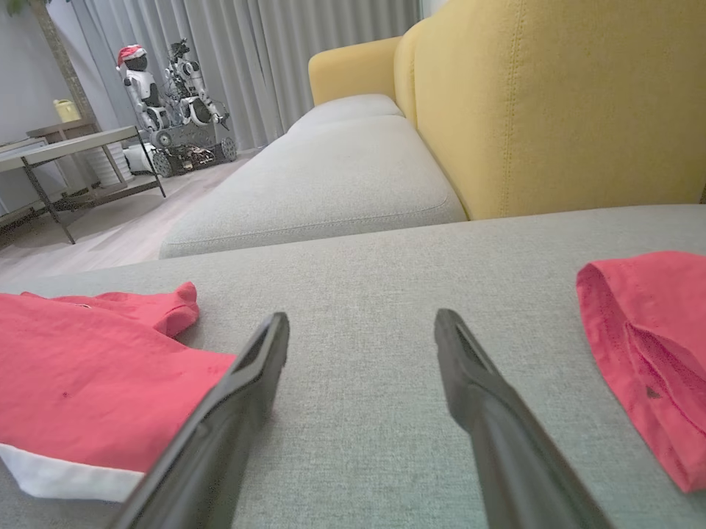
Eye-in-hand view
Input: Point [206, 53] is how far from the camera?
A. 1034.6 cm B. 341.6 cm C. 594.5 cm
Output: B.
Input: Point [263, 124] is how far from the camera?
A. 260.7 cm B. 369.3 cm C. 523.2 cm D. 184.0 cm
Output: B.
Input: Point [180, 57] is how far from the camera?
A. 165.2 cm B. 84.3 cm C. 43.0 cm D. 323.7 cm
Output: D.
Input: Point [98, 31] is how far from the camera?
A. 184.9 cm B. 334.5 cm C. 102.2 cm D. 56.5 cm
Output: B.
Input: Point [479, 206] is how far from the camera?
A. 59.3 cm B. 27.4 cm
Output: A.
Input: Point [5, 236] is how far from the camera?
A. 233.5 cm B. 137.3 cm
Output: A.
